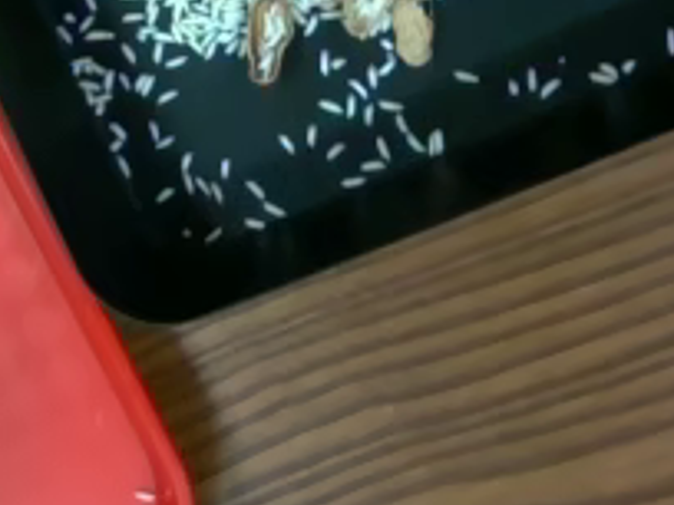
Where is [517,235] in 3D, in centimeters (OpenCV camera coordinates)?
(5.0, -0.6, 31.8)

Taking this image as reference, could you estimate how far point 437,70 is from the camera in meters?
0.30

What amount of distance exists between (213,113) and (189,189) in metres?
0.03

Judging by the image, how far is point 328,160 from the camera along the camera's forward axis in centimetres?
31.5

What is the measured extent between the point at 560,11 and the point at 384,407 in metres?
0.13

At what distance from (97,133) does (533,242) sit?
13.1cm

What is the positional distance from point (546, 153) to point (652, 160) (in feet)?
0.10

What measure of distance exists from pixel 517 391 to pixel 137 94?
14.1cm

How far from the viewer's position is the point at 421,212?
0.31m

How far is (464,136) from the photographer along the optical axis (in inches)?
12.19

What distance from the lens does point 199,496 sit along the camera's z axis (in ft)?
1.15

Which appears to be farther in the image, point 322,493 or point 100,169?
point 322,493

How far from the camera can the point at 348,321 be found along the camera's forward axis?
1.081 feet

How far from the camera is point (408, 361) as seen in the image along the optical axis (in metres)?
0.33

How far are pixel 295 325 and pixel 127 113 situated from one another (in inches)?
3.21

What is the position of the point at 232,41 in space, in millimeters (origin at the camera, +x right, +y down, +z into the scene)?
(-30, -61, 306)

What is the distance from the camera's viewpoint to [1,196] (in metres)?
0.33

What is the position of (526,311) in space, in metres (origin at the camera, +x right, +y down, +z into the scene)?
(0.053, 0.016, 0.324)

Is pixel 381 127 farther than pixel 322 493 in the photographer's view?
No

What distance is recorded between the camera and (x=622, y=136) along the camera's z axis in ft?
0.97
